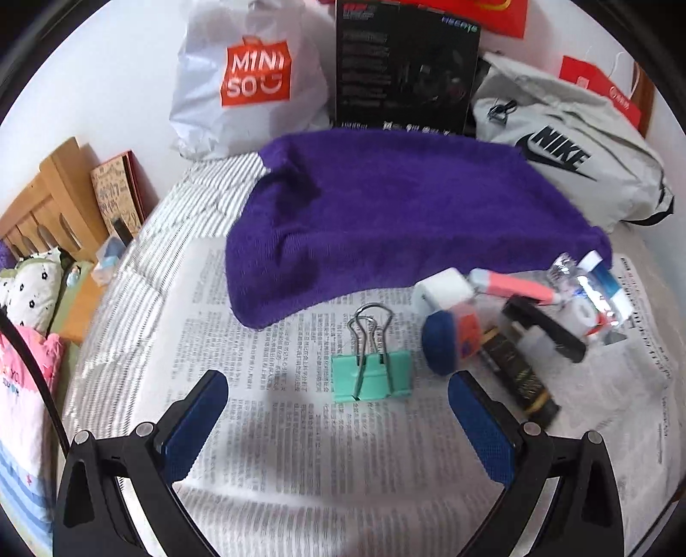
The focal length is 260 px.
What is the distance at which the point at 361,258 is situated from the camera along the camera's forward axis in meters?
0.161

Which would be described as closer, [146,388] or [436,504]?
[436,504]

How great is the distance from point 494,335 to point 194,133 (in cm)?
41.9

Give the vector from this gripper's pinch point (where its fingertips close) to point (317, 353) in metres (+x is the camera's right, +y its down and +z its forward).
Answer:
(-0.013, -0.002, 0.021)

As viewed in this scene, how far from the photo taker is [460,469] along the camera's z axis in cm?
10.4

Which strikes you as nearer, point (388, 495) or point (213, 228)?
point (388, 495)

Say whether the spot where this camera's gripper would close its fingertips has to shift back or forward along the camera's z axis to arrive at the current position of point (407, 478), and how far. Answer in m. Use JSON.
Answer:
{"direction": "back", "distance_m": 0.026}

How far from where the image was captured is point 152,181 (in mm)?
487

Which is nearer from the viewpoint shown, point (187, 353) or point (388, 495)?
point (388, 495)

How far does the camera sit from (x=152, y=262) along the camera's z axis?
0.200m

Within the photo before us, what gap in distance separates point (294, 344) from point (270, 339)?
1.5 cm

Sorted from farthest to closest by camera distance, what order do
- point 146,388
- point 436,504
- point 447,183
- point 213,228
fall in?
1. point 447,183
2. point 213,228
3. point 146,388
4. point 436,504

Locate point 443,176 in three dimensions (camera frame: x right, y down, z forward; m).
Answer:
(0.123, -0.142, 0.268)

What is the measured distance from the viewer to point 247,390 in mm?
136

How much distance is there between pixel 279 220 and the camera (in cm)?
16.8

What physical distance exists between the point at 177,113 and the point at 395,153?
1.042 feet

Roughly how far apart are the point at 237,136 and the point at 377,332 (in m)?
0.314

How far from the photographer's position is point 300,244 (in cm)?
15.0

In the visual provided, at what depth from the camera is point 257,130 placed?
0.283m

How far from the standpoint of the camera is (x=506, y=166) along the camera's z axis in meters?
0.287

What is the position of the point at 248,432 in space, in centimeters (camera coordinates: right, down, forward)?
(-4.9, 7.2, 12.1)

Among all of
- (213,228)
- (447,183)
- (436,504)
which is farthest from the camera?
(447,183)

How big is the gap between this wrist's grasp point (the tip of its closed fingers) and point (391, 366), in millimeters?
27

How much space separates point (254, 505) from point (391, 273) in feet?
0.528

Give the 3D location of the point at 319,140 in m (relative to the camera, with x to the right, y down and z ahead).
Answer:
(-0.024, -0.188, 0.273)

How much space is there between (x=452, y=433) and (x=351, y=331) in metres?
0.086

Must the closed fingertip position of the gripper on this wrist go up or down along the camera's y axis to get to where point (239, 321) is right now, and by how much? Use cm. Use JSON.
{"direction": "up", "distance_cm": 2.0}
